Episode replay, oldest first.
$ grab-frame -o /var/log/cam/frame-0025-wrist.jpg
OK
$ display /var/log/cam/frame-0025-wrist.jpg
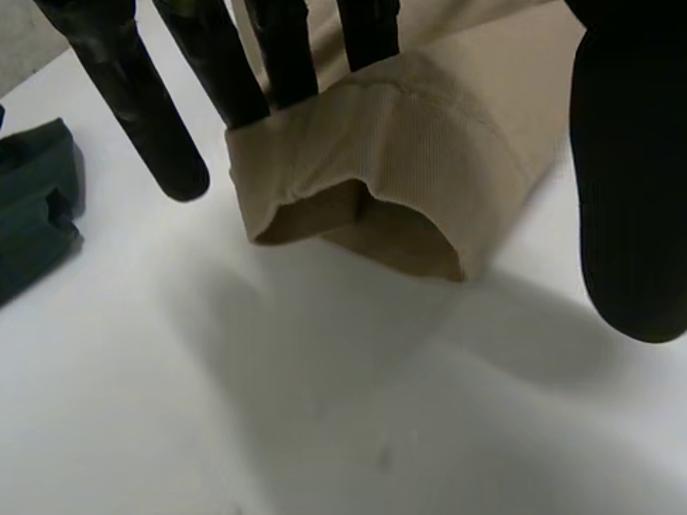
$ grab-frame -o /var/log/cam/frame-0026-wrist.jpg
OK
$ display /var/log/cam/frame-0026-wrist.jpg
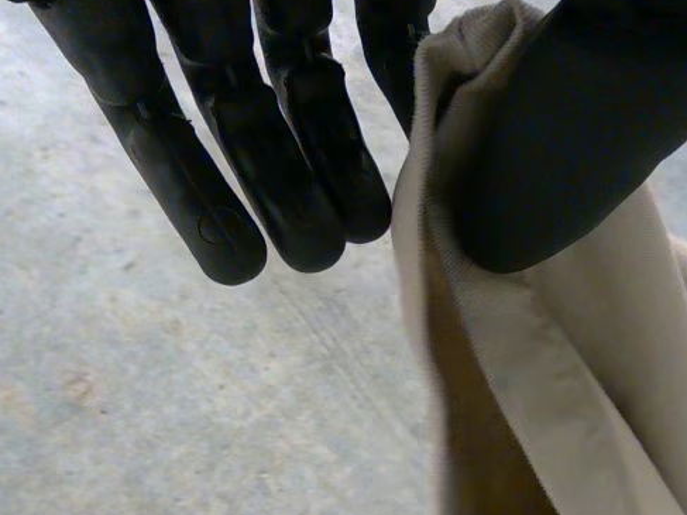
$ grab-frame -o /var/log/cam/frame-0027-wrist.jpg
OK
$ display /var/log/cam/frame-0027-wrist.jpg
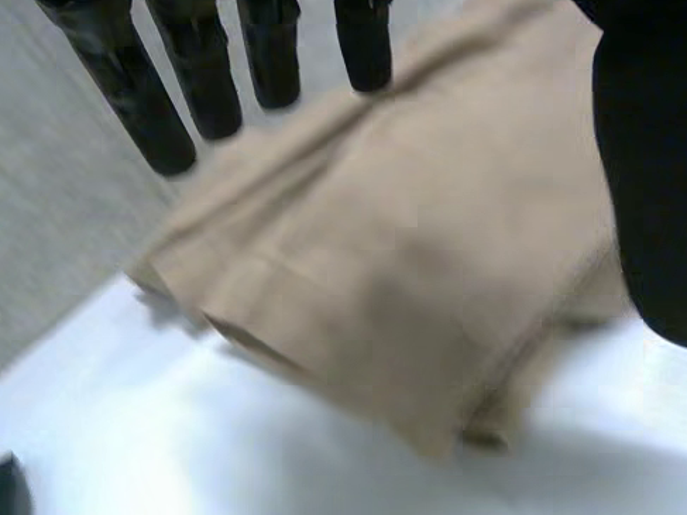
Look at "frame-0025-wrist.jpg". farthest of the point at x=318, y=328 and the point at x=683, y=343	the point at x=318, y=328
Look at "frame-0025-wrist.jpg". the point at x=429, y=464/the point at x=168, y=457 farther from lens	the point at x=168, y=457
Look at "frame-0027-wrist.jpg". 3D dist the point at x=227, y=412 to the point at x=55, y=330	14.4 in
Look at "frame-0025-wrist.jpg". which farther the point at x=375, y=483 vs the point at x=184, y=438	the point at x=184, y=438
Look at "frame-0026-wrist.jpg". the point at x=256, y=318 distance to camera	26.1 in
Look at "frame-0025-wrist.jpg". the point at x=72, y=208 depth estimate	11.3 in
